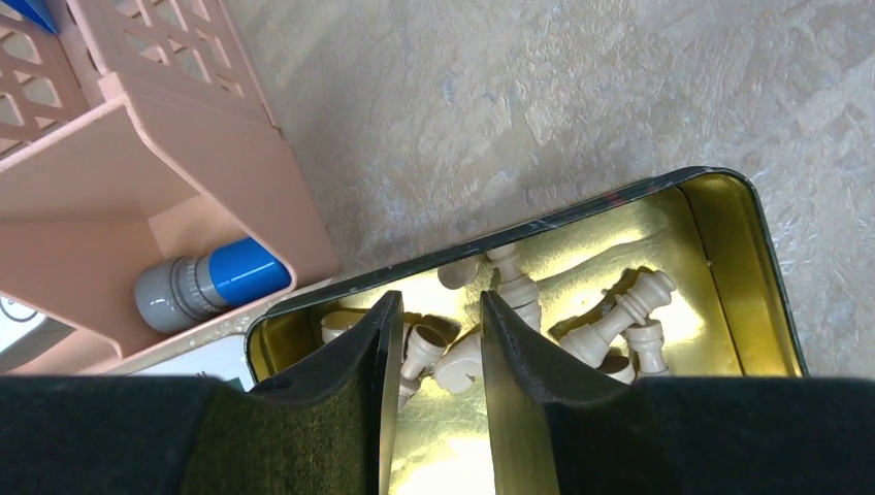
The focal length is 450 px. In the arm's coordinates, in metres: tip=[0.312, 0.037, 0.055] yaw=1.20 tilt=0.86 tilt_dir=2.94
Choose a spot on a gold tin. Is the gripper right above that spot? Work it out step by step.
Gold tin: at (679, 224)
Where the gripper would land: (450, 293)
Error right in the picture ≈ 0.087 m
Error up in the picture ≈ 0.026 m
Picture right, in the arm's axes = (cos(yaw), sin(yaw)) = (cos(1.20), sin(1.20)) = (0.362, 0.932)
Picture up, in the arm's axes = (-sin(yaw), cos(yaw)) = (-0.932, 0.362)
Move = error right · picture right + error up · picture up = 0.087 · (0.362, 0.932) + 0.026 · (-0.932, 0.362) = (0.007, 0.090) m
New position = tip + move = (0.312, 0.037) + (0.007, 0.090) = (0.319, 0.127) m
Length of the move = √(0.007² + 0.090²) = 0.090 m
Lined up (within 0.02 m)? 0.090 ≥ 0.02, so no
